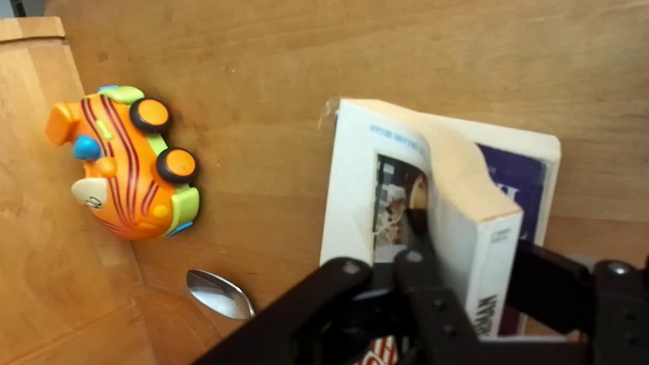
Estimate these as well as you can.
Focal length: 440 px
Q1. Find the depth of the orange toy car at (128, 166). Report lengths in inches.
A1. 12.4 in

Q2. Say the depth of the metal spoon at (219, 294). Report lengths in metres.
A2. 0.356 m

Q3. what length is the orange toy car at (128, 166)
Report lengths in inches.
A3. 4.6 in

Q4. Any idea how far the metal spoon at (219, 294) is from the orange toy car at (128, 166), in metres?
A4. 0.120 m

